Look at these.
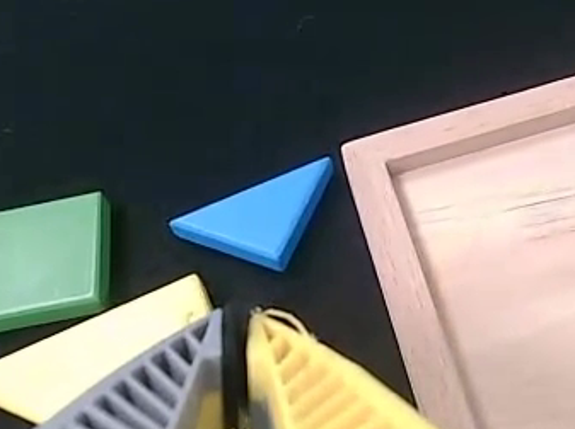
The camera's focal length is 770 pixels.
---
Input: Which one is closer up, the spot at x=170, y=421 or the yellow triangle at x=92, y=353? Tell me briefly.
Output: Going with the spot at x=170, y=421.
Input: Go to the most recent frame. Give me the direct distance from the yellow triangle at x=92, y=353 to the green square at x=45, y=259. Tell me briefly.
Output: 32 mm or so.
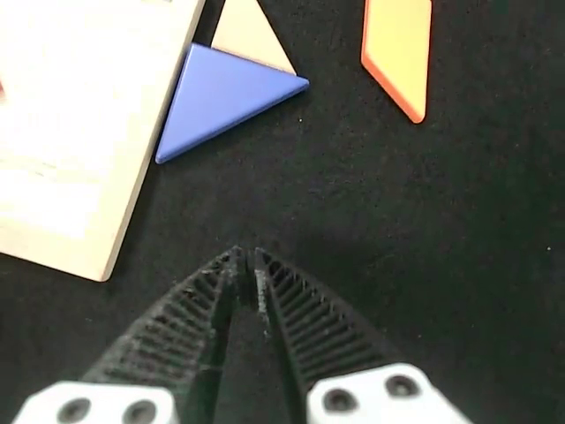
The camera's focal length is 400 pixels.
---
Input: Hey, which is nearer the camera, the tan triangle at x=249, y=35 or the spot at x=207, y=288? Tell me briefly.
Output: It looks like the spot at x=207, y=288 is nearer.
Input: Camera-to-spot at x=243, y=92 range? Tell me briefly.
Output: 154 mm from the camera.
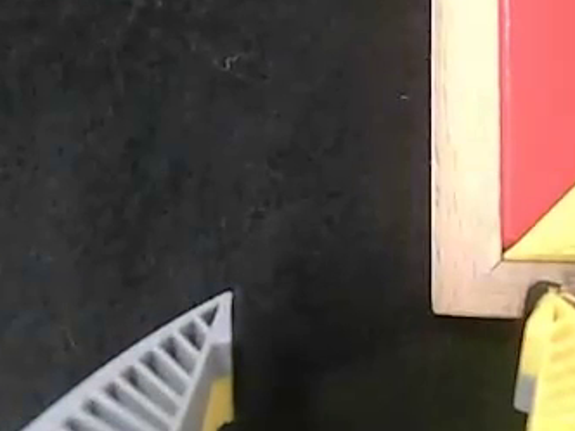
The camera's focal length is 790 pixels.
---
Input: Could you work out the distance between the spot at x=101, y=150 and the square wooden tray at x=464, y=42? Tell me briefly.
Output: Best guess: 65 mm.
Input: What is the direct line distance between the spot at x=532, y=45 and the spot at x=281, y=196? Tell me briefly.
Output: Somewhere around 50 mm.
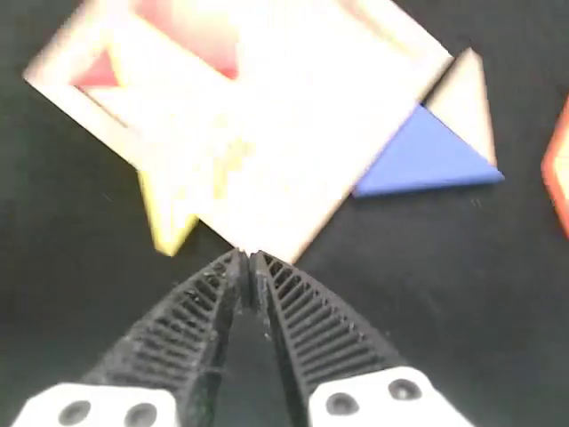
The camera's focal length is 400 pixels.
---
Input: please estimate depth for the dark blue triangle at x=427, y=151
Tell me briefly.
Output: 170 mm from the camera.
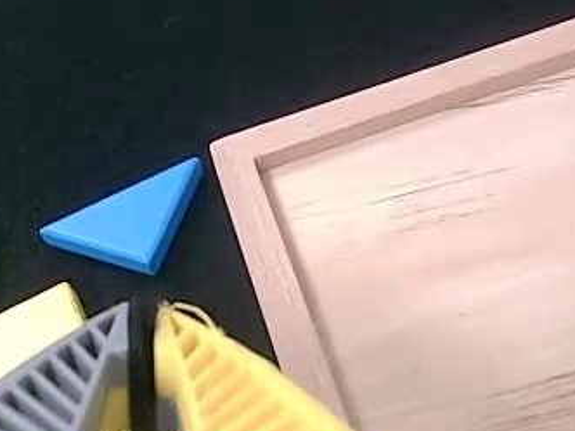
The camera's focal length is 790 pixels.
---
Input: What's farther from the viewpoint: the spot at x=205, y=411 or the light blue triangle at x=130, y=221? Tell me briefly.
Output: The light blue triangle at x=130, y=221 is deeper.
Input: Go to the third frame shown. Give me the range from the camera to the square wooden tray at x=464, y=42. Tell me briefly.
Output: That's 134 mm.
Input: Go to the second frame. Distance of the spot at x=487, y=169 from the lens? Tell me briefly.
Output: 168 mm from the camera.
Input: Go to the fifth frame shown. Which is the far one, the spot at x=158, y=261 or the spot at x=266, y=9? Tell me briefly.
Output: The spot at x=266, y=9, by depth.
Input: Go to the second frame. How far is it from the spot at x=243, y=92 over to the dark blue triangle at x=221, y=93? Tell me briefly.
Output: 8 mm
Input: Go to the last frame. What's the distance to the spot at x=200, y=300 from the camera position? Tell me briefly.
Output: Around 192 mm.
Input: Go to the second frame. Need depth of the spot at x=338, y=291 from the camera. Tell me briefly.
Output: It's about 161 mm away.
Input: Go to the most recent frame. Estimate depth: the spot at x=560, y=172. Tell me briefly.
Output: Roughly 199 mm from the viewpoint.
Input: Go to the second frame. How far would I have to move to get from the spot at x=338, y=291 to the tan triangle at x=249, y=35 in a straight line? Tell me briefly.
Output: The distance is about 107 mm.
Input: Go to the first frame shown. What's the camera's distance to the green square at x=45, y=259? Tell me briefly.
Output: The depth is 203 mm.
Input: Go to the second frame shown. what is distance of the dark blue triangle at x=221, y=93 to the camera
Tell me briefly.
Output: That's 153 mm.
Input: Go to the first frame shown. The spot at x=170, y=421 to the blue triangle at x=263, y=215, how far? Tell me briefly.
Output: The distance is about 104 mm.
